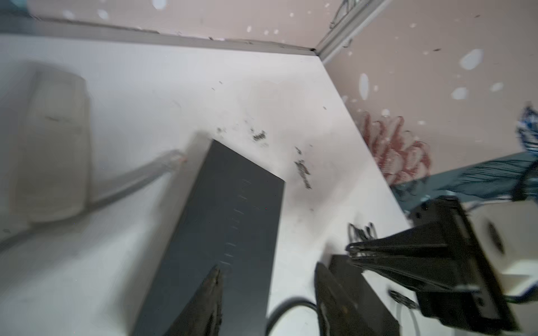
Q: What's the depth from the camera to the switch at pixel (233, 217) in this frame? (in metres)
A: Maybe 0.183 m.
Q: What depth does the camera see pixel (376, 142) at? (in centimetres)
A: It's roughly 55.4 cm from the lens.
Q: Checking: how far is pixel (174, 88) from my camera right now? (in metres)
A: Estimated at 0.221 m.
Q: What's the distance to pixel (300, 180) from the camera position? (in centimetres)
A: Its depth is about 29.8 cm.
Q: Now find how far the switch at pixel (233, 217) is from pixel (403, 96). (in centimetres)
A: 52.3 cm
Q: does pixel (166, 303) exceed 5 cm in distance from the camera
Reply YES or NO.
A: YES
